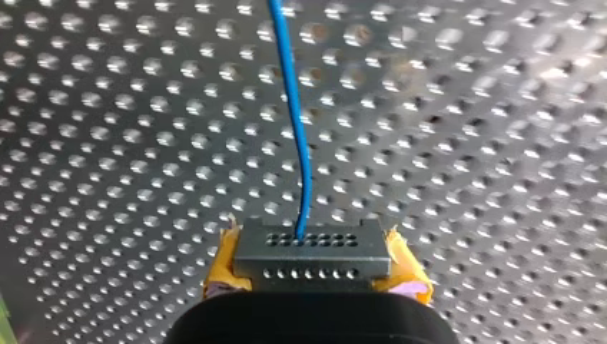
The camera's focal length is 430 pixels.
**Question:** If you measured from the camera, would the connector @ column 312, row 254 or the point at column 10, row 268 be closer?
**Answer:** The connector @ column 312, row 254

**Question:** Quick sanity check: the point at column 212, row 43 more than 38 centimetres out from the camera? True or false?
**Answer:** False

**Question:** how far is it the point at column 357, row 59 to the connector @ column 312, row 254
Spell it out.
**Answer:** Twelve centimetres

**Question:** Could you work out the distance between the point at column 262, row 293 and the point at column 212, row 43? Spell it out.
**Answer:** Sixteen centimetres

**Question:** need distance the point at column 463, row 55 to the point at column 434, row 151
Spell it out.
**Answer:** Five centimetres

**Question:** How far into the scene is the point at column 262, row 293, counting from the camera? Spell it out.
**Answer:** Eight centimetres

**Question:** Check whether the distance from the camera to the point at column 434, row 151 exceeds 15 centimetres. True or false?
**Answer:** True

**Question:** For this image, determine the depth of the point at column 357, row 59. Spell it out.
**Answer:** Twenty centimetres

